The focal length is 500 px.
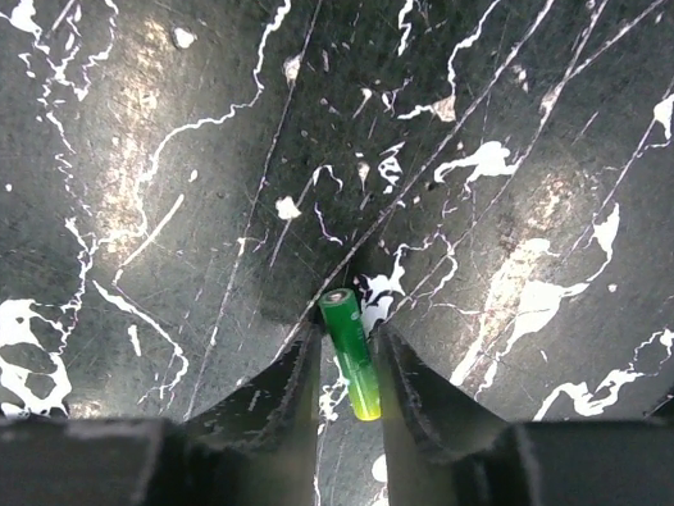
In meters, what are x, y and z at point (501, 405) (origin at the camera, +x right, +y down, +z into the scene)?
(0.055, 0.051, 0.164)

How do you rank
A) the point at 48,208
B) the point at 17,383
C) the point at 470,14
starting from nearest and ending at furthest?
the point at 470,14, the point at 48,208, the point at 17,383

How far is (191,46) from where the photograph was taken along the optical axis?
12.5cm

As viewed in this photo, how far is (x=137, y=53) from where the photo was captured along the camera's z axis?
0.412ft

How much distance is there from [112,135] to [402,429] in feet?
0.344

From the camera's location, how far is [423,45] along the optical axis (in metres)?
0.123

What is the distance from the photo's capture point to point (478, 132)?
131mm

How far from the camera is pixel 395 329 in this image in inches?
5.55

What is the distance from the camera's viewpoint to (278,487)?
67 mm

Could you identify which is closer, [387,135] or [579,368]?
[387,135]

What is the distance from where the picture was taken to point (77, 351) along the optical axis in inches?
6.24

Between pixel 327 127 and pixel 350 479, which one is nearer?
pixel 327 127

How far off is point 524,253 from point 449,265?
2.2 cm

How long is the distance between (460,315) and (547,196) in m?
0.043

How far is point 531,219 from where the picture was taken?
13.9 cm

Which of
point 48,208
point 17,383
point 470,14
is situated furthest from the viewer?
point 17,383

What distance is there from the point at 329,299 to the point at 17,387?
0.354 ft

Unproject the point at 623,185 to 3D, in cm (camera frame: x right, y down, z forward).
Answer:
(7.9, -1.9, 13.5)

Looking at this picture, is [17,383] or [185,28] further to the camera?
[17,383]

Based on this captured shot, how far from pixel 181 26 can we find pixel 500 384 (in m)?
0.139

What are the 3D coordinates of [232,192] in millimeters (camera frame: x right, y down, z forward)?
(-28, -16, 138)

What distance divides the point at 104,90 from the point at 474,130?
0.094 m

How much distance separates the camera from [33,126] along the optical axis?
0.133 meters
